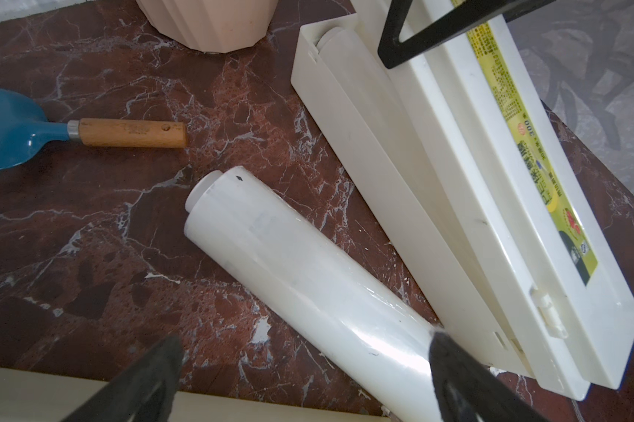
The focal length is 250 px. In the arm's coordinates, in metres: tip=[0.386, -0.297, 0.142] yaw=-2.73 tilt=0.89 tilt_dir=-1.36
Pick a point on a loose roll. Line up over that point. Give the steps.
Loose roll: at (296, 270)
Where the gripper would land: (267, 330)
Gap right in the picture: about 0.011 m
Gap up in the picture: about 0.039 m
Picture right, in the arm's axes = (cos(yaw), sin(yaw)) = (cos(-2.73), sin(-2.73)) = (-0.916, -0.400)
Picture up, in the arm's axes = (-sin(yaw), cos(yaw)) = (0.400, -0.916)
Move = gap right * picture right + gap up * picture up = 0.011 * (-0.916, -0.400) + 0.039 * (0.400, -0.916) = (0.006, -0.040) m
Target = tip + move = (0.386, -0.297) + (0.006, -0.040) = (0.392, -0.337) m
Length of the move = sqrt(0.006^2 + (-0.040)^2) = 0.040 m
Lined up already (within 0.02 m)? 0.040 >= 0.02, so no
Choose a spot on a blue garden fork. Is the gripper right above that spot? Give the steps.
Blue garden fork: at (26, 132)
Where the gripper would land: (267, 330)
Gap right in the picture: about -0.199 m
Gap up in the picture: about 0.136 m
Picture right, in the arm's axes = (cos(yaw), sin(yaw)) = (cos(-2.73), sin(-2.73)) = (-0.916, -0.400)
Picture up, in the arm's axes = (-sin(yaw), cos(yaw)) = (0.400, -0.916)
Move = gap right * picture right + gap up * picture up = -0.199 * (-0.916, -0.400) + 0.136 * (0.400, -0.916) = (0.237, -0.045) m
Target = tip + move = (0.386, -0.297) + (0.237, -0.045) = (0.623, -0.342) m
Length of the move = sqrt(0.237^2 + (-0.045)^2) = 0.241 m
Lined up (within 0.02 m)? 0.241 >= 0.02, so no
